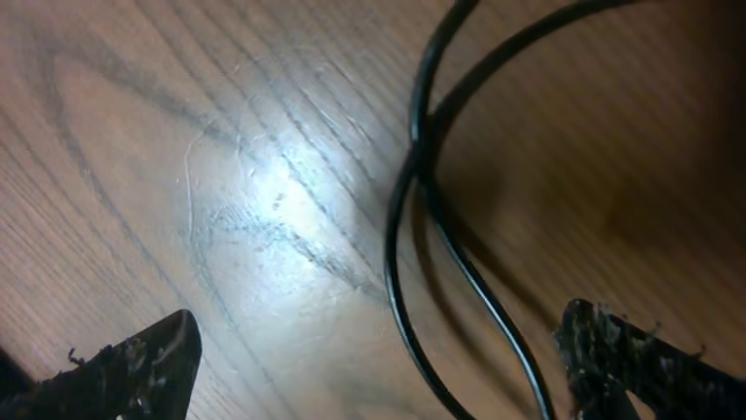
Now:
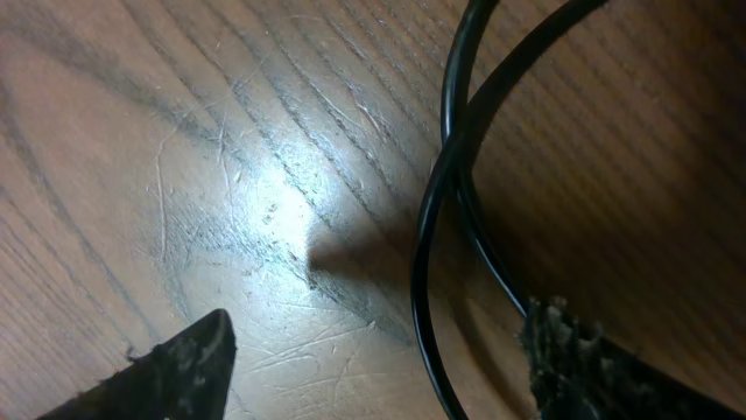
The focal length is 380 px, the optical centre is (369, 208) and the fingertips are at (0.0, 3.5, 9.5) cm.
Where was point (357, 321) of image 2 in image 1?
[346, 286]
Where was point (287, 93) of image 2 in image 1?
[291, 107]
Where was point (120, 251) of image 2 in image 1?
[154, 232]
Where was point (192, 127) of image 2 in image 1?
[216, 132]
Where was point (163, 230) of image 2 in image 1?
[190, 215]
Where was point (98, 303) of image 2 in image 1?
[135, 276]
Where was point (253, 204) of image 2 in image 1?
[264, 194]
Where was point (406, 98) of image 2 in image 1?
[383, 112]
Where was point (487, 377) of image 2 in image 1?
[449, 330]
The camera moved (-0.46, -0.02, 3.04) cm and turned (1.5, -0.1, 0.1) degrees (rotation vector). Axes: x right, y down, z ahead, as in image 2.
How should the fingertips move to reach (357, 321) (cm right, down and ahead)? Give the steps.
Match in image 1: (346, 286)
Lens distortion: small
With the camera's turn undone = (346, 286) rotated by (-1.5, 0.1, -0.1) degrees = (347, 296)
Shift in y = 296 − 321 = -25 px
Pixels from centre = 296 − 208 = 88 px
Depth = (focal length × move down − pixels from centre × move ahead) ÷ shift = (380 × (-0.02) − 88 × 3.04) ÷ (-25) = (-7.6 − 267.52) ÷ (-25) = -275.12 ÷ (-25) = 11.0 cm
Right of the camera = (x − centre x) × depth ÷ focal length = (357 − 369) × 11.0 ÷ 380 = -0.3 cm
Down from the camera = (y − centre y) × depth ÷ focal length = (321 − 208) × 11.0 ÷ 380 = 3.3 cm
From the fingertips = (right, down, depth) − fingertips = (-0.3, 3.3, 11.0) − (0.0, 3.5, 9.5) = (-0.3, -0.2, 1.5) cm
If I closed now, would that point be between the fingertips? maybe
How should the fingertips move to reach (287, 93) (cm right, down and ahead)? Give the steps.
Match in image 1: (291, 107)
Lens distortion: small
With the camera's turn undone = (291, 107) rotated by (-1.5, 0.1, -0.1) degrees = (292, 118)
Shift in y = 118 − 93 = 25 px
Pixels from centre = 118 − 208 = -90 px
Depth = (focal length × move down − pixels from centre × move ahead) ÷ shift = (380 × (-0.02) − (-90) × 3.04) ÷ 25 = (-7.6 − (-273.6)) ÷ 25 = 266 ÷ 25 = 10.6 cm
Right of the camera = (x − centre x) × depth ÷ focal length = (287 − 369) × 10.6 ÷ 380 = -2.3 cm
Down from the camera = (y − centre y) × depth ÷ focal length = (93 − 208) × 10.6 ÷ 380 = -3.2 cm
From the fingertips = (right, down, depth) − fingertips = (-2.3, -3.2, 10.6) − (0.0, 3.5, 9.5) = (-2.3, -6.7, 1.1) cm
If I closed now, would that point be between the fingertips? no
